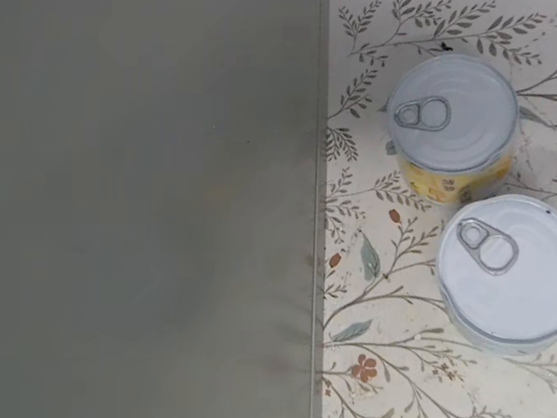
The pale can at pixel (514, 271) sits 12 inches from the camera.
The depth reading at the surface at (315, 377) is 14 inches.
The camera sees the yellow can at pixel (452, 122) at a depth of 13 inches.
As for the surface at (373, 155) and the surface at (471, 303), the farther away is the surface at (373, 155).
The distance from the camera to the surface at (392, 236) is 15 inches.
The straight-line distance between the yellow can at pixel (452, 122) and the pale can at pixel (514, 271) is 3 inches.
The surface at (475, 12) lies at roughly 16 inches from the camera.
